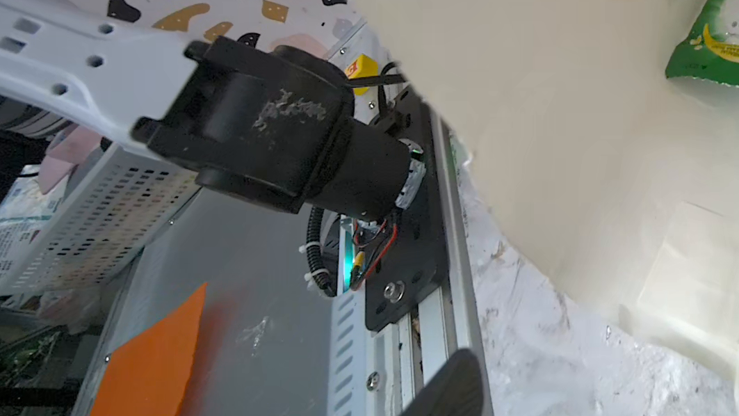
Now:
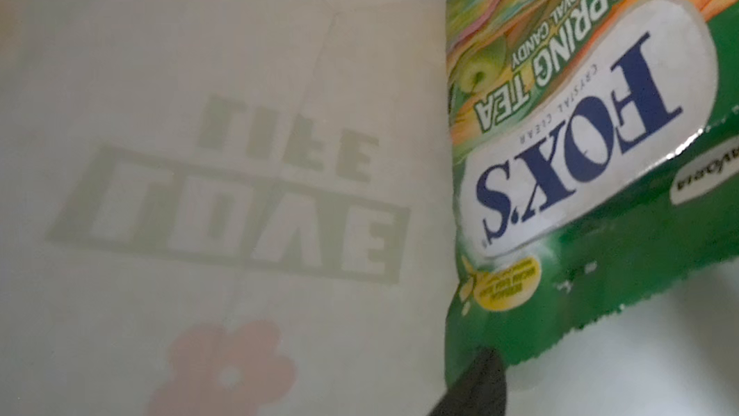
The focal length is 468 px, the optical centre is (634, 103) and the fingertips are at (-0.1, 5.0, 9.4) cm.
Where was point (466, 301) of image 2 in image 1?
[698, 45]
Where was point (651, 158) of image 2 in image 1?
out of view
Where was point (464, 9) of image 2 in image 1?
out of view
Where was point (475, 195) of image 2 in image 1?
out of view
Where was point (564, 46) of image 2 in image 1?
out of view
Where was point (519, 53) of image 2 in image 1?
out of view
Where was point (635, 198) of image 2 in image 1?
out of view
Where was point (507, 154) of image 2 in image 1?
out of view
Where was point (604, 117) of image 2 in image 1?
out of view
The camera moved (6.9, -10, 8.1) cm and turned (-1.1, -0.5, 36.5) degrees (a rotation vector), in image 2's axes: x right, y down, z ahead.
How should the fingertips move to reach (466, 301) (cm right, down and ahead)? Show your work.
In image 1: (698, 45)
Lens distortion: small
With the camera's turn undone = (698, 45) rotated by (1.1, 0.5, -36.5) degrees = (652, 8)
Disparity in y = 8 - 301 = -293 px
Pixels from centre = 8 - 103 = -95 px
Depth = (focal length · move down - pixels from centre · move ahead) / disparity = (468 · (-10) - (-95) · 8.1) / (-293) = (-4680 - (-769.5)) / (-293) = -3910.5 / (-293) = 13.3 cm
Right of the camera ≈ -4.8 cm
Down from the camera ≈ 5.3 cm
From the fingertips = (right, down, depth) - fingertips = (-4.8, 5.3, 13.3) - (-0.1, 5.0, 9.4) = (-4.7, 0.3, 3.9) cm
Would closing now pinch that exact spot? no
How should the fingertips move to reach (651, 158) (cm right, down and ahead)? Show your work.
In image 1: out of view, so can't triangulate
Estimated depth ≈ 10.6 cm
Right of the camera = (x - centre x) · depth / focal length = (651 - 634) · 10.6 / 468 = 0.4 cm
Down from the camera = (y - centre y) · depth / focal length = (158 - 103) · 10.6 / 468 = 1.2 cm
From the fingertips = (right, down, depth) - fingertips = (0.4, 1.2, 10.6) - (-0.1, 5.0, 9.4) = (0.5, -3.8, 1.2) cm
Would closing now pinch that exact spot? no
